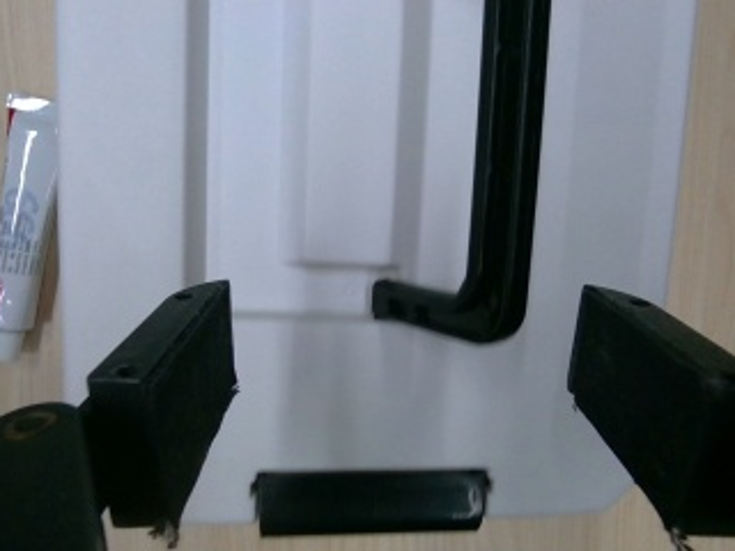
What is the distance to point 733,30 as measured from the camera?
0.30m

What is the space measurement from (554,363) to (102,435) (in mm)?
123

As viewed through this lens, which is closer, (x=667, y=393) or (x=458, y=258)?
(x=667, y=393)

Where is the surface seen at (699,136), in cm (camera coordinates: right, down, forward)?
(20.0, -8.4, 30.5)

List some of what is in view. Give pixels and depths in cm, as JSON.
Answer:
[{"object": "lid", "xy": [129, 198], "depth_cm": 12.9}]

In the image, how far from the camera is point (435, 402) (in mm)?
147

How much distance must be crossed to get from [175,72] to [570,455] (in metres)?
0.16

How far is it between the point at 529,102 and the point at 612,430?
8.0cm

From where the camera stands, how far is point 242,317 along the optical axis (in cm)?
13.7

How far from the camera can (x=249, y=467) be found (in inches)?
5.60

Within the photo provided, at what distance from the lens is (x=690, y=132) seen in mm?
303

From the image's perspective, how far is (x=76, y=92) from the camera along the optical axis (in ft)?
0.41

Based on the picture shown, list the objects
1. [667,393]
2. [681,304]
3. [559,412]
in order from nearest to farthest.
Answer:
1. [667,393]
2. [559,412]
3. [681,304]

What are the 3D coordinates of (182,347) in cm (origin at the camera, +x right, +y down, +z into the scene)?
(-2.8, 1.1, 7.5)

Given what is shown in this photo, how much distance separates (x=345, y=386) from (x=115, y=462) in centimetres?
8.2

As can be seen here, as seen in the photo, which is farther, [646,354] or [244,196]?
[244,196]

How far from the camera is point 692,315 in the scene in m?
0.32

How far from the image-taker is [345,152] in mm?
136
